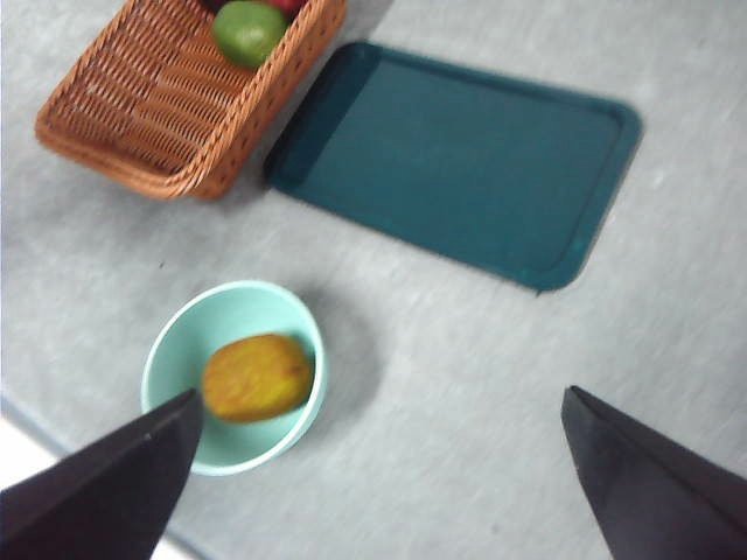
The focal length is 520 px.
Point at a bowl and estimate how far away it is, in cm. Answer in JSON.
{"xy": [193, 351], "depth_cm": 36.8}
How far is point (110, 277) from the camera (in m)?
0.45
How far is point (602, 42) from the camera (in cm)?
42.2
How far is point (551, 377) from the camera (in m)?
0.34
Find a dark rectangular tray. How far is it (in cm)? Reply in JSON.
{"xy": [455, 159], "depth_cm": 41.0}
